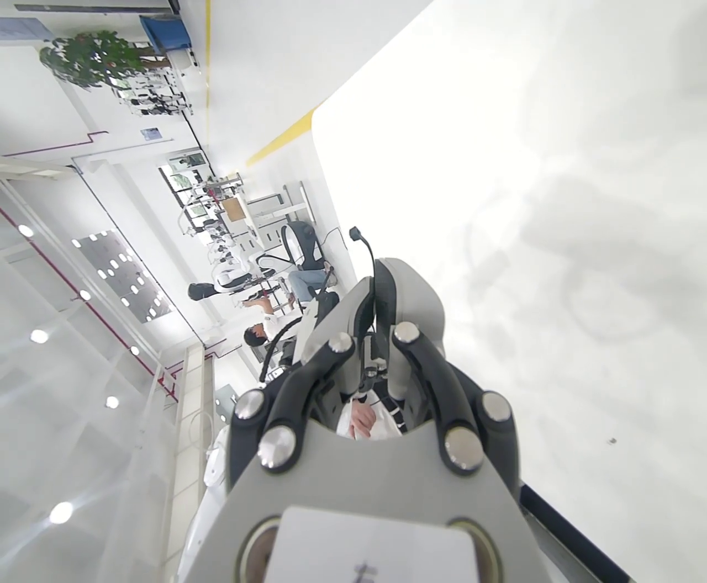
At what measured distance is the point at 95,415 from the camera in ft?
12.412

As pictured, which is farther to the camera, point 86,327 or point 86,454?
point 86,327

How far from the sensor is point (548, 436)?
0.287 m

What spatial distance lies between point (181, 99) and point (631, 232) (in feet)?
21.042

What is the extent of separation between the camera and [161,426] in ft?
15.228

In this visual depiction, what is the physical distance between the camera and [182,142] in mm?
5243

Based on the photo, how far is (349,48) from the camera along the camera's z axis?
1347 mm

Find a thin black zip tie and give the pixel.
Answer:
(357, 233)

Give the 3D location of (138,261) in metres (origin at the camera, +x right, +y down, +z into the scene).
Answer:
(-4.987, -0.226, 5.206)

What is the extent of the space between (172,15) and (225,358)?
619.4cm

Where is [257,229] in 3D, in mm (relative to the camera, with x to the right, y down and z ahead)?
(-1165, -425, 2439)

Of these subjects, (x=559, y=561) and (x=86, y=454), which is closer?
(x=559, y=561)

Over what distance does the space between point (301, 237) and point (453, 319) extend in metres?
2.733

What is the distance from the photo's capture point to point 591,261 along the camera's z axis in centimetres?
17.8

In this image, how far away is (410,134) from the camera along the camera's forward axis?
0.870 feet

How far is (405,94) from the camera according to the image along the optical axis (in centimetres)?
25.0

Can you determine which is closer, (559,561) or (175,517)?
(559,561)

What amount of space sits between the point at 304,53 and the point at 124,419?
19.694 feet
